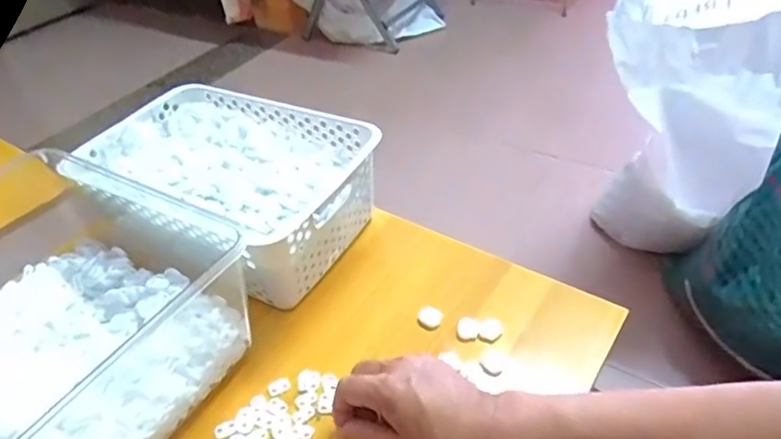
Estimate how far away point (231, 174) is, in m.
0.595
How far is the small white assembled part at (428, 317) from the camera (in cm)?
54.9
